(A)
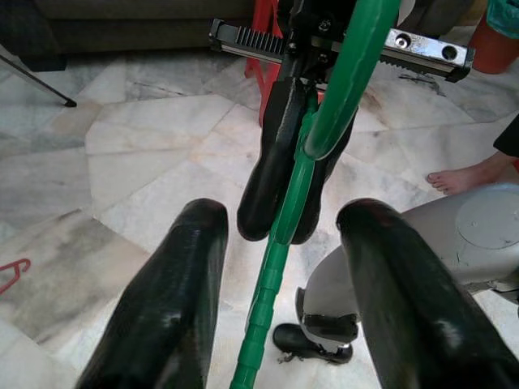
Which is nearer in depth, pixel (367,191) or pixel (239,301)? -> pixel (239,301)
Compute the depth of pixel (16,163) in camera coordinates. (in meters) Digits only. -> 1.027
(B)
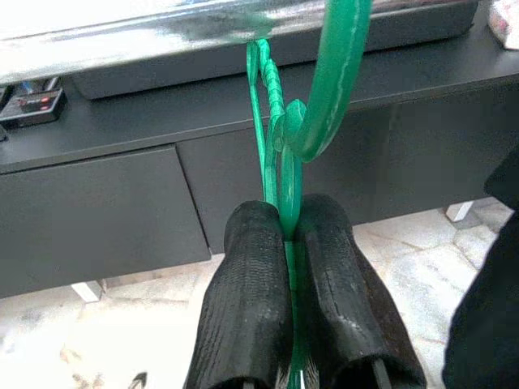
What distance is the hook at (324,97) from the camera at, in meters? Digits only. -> 0.060
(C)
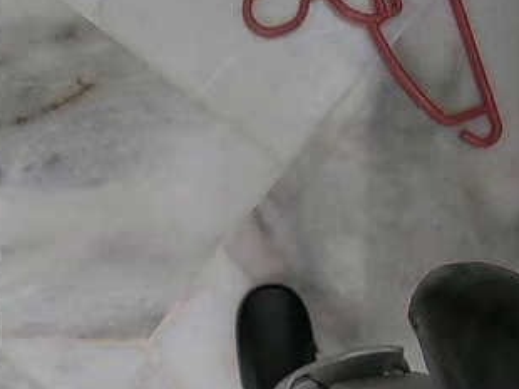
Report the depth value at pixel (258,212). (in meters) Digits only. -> 0.638
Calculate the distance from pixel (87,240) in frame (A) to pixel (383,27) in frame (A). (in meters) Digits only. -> 0.998
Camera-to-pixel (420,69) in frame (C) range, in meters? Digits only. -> 0.649
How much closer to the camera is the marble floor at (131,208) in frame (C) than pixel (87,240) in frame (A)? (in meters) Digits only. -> 0.276
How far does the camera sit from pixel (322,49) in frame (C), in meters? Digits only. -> 0.647
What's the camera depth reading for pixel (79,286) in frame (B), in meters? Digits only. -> 0.872
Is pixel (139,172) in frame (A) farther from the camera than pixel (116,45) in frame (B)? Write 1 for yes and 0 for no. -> 1
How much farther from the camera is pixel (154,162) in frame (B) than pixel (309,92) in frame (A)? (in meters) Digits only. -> 0.372
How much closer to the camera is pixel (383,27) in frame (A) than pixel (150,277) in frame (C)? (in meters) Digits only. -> 0.568
